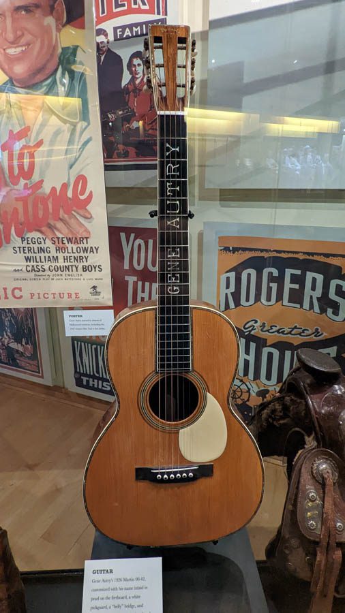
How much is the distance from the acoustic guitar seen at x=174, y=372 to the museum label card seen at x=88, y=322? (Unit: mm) roughly 436 mm
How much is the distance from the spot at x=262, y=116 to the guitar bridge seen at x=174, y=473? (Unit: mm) roughly 953 mm
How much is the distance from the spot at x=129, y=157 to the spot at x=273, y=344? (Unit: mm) roughly 724 mm
